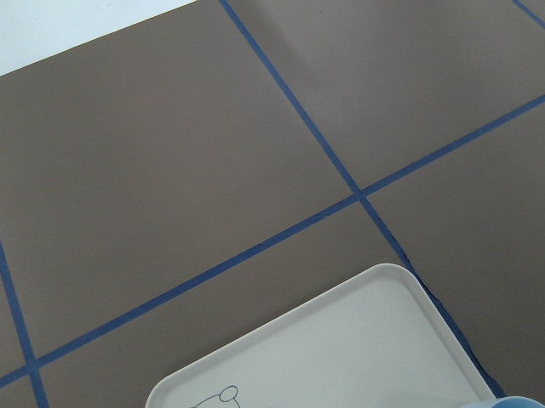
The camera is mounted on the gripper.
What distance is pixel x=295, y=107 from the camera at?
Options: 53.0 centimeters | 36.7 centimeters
53.0 centimeters
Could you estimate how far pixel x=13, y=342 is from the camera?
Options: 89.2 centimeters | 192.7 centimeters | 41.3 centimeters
41.3 centimeters
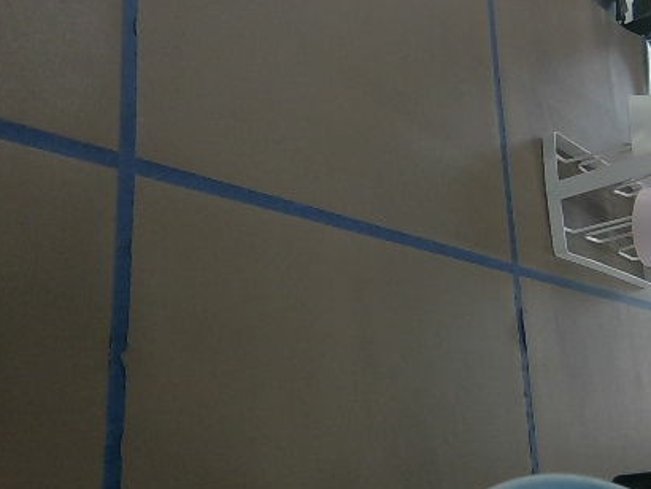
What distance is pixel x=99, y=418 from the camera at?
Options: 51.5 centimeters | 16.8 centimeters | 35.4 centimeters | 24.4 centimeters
35.4 centimeters
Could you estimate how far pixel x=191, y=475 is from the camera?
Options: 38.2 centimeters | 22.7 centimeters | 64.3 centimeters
38.2 centimeters
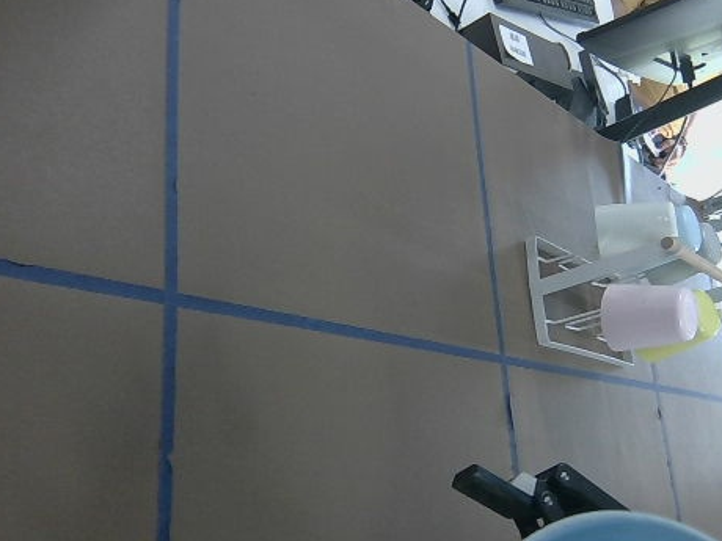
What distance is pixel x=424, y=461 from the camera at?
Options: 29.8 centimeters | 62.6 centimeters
62.6 centimeters
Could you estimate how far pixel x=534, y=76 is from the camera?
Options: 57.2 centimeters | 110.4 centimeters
110.4 centimeters
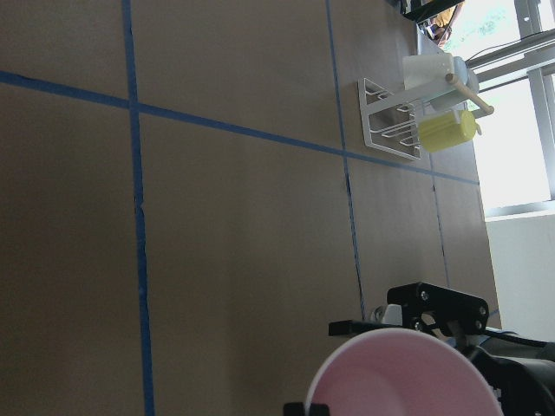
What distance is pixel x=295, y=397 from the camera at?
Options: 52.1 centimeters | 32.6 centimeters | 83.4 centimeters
52.1 centimeters
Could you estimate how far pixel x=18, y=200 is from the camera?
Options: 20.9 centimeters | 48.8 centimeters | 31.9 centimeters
31.9 centimeters
